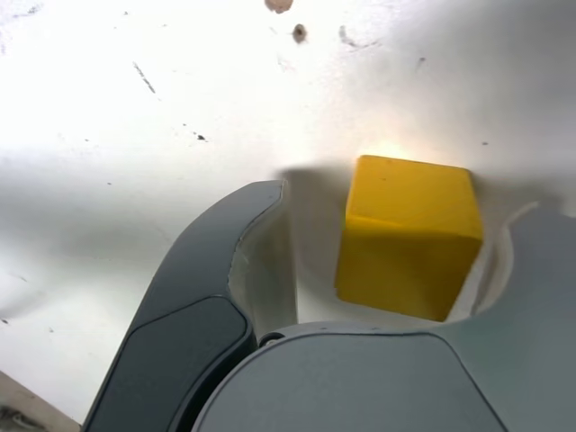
**How wide does the yellow cube measure?**
Somewhere near 3.9 cm.

**How far back from the lens is the yellow cube?**
That's 10.5 cm.

**What's the biggest dimension of the yellow cube?**
Approximately 5.5 cm.

